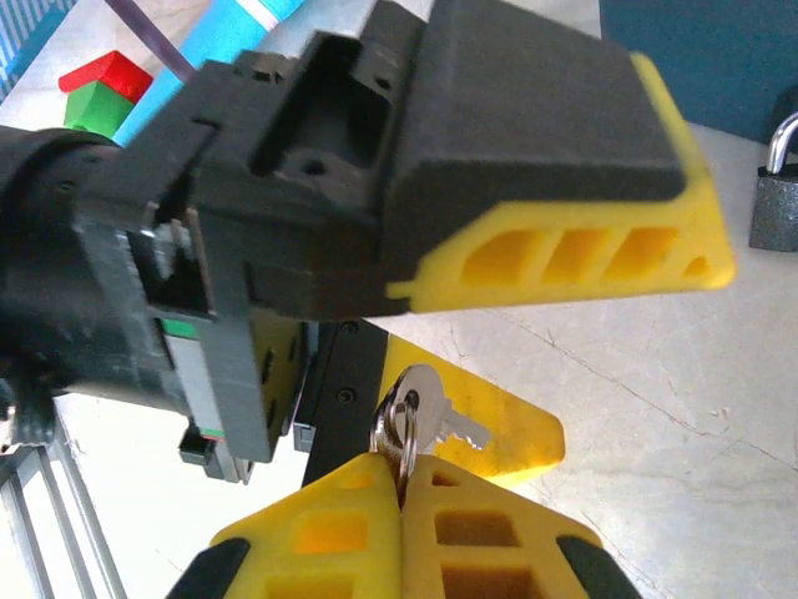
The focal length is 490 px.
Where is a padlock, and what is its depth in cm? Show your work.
Pixel: (774, 221)
Edges: (773, 135), (773, 250)
Span in the image = 250 - 135 = 115 px
Real span ≈ 4.0 cm
Distance = focal length * real span / span in the image = 490 * 4.0 / 115 = 17.0 cm
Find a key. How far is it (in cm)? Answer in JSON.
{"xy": [430, 421], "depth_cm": 10.4}
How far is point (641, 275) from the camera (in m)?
0.07
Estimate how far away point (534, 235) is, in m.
0.06
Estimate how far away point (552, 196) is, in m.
0.06
